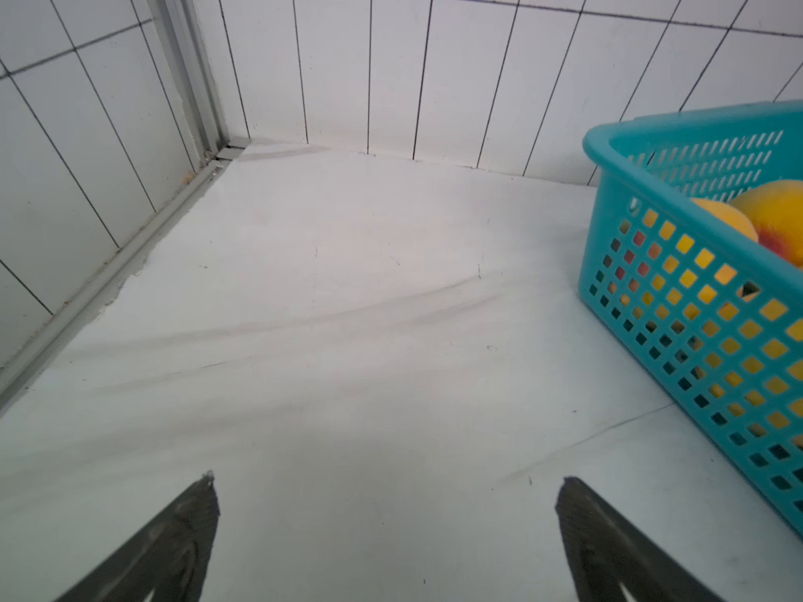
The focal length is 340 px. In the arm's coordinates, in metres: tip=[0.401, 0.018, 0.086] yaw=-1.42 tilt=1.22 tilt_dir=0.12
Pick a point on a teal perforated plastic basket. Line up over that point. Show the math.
Teal perforated plastic basket: pixel (727, 322)
Going straight down, the gripper lands at: (364, 543)
Error right in the picture: about 0.177 m
Error up in the picture: about 0.079 m
Picture right, in the arm's axes = (cos(yaw), sin(yaw)) = (cos(-1.42), sin(-1.42)) = (0.150, -0.989)
Picture up, in the arm's axes = (-sin(yaw), cos(yaw)) = (0.989, 0.150)
Move = error right * picture right + error up * picture up = 0.177 * (0.150, -0.989) + 0.079 * (0.989, 0.150) = (0.105, -0.163) m
Goal = tip + move = (0.401, 0.018) + (0.105, -0.163) = (0.506, -0.145) m
Length of the move = sqrt(0.105^2 + (-0.163)^2) = 0.194 m
Lined up to begin with (within 0.02 m)? 0.194 >= 0.02, so no
